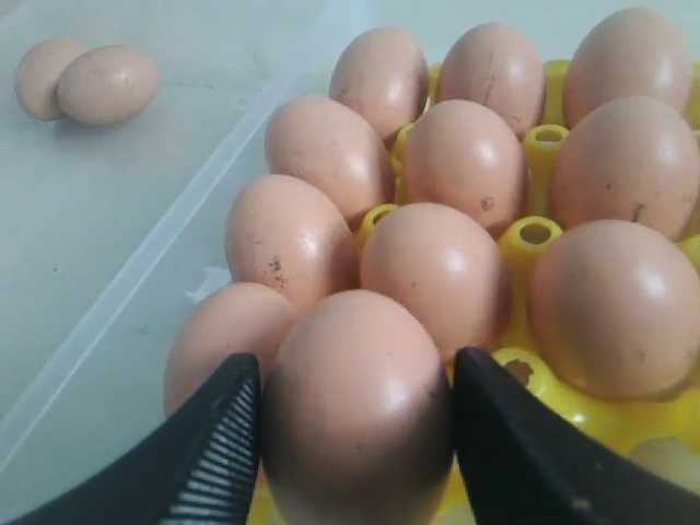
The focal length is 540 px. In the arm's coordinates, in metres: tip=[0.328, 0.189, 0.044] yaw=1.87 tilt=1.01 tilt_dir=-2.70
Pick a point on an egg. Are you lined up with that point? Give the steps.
Egg: at (356, 429)
Where the gripper would land if it went straight down: (355, 393)
Error right in the picture ≈ 0.004 m
Error up in the picture ≈ -0.014 m
Picture right, in the arm's axes = (cos(yaw), sin(yaw)) = (cos(1.87), sin(1.87)) = (-0.295, 0.956)
Picture up, in the arm's axes = (-sin(yaw), cos(yaw)) = (-0.956, -0.295)
Move = error right × picture right + error up × picture up = 0.004 × (-0.295, 0.956) + (-0.014) × (-0.956, -0.295) = (0.012, 0.008) m
Goal = tip + move = (0.328, 0.189) + (0.012, 0.008) = (0.340, 0.197) m
Distance to move = √(0.012² + 0.008²) = 0.014 m
Lined up (within 0.02 m)? 0.014 < 0.02, so yes
